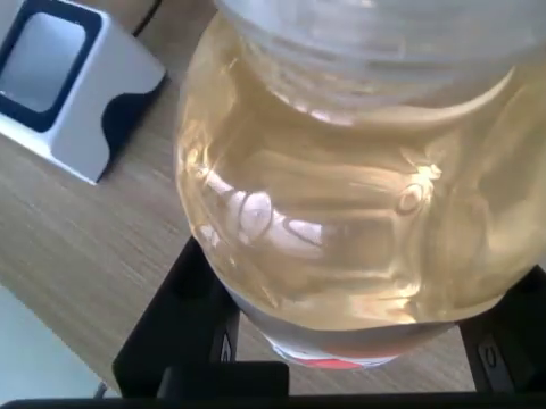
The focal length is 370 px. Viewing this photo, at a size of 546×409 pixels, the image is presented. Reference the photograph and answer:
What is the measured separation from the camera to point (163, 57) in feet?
1.098

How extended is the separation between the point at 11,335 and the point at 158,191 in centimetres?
117.6

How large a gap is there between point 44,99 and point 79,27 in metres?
0.056

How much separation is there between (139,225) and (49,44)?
143mm

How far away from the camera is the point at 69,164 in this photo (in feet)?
0.893

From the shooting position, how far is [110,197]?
300 millimetres

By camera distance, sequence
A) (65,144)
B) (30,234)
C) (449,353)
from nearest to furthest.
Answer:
(449,353) < (65,144) < (30,234)

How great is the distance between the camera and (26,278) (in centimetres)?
29.9

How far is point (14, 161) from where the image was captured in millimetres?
345

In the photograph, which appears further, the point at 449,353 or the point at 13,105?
the point at 13,105

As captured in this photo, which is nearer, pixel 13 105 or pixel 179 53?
pixel 13 105

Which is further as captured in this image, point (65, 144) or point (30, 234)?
point (30, 234)

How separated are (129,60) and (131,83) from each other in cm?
1.6

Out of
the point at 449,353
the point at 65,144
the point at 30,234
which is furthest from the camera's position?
the point at 30,234

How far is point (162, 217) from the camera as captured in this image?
280 mm

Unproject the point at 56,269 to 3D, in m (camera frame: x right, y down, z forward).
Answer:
(-0.162, 0.049, 0.294)

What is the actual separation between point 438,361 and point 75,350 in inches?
9.30

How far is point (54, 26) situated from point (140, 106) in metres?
0.077

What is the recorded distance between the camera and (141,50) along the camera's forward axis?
0.282m

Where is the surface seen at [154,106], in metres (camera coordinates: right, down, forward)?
(-0.098, -0.082, 0.318)

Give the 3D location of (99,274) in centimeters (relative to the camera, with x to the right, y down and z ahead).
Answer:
(-12.5, 5.1, 28.1)

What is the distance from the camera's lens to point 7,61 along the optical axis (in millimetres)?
291

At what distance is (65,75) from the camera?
26.6cm
